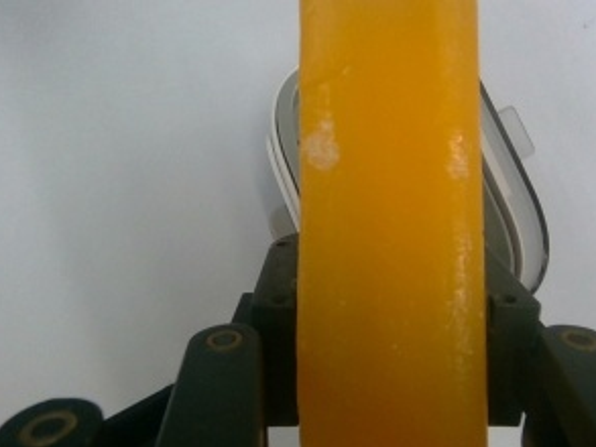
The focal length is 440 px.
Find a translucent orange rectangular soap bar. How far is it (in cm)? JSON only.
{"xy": [393, 380], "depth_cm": 6.9}
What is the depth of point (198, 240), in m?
0.22
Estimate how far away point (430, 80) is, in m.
0.07
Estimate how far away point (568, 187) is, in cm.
22.7
